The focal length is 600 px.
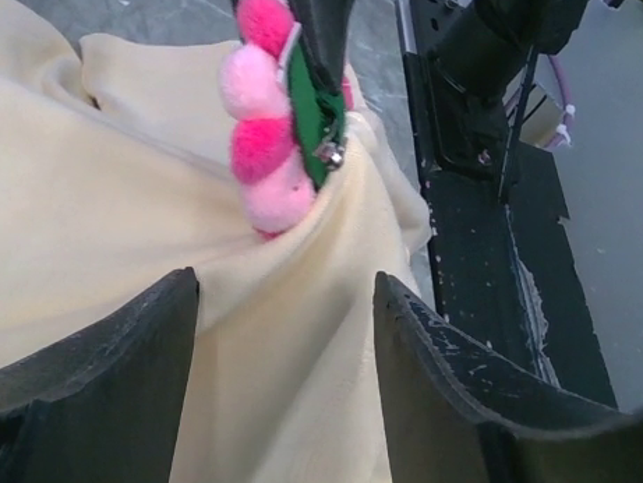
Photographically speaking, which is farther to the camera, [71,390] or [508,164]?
[508,164]

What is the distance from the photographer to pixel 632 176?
0.519 meters

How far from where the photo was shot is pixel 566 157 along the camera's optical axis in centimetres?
49.3

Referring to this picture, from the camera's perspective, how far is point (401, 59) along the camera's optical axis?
47.7 cm

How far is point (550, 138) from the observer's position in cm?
49.4

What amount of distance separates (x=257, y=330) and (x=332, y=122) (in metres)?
0.060

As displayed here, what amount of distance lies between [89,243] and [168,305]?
18.3 centimetres

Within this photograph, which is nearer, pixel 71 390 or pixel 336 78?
pixel 71 390

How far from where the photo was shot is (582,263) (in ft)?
1.411

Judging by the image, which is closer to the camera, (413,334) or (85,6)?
(413,334)

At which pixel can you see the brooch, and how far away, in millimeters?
(268, 106), 128 millimeters

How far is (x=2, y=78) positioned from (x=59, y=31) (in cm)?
6.8

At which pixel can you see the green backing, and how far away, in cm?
(313, 127), 14.0 cm

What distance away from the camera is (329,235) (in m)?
0.154

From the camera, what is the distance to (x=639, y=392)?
387 mm

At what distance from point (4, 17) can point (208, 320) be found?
274mm

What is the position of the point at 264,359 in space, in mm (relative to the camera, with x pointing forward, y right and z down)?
(168, -16, 33)

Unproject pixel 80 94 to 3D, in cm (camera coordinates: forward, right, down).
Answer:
(32.7, -13.4, -8.2)

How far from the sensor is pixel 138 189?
11.64 inches
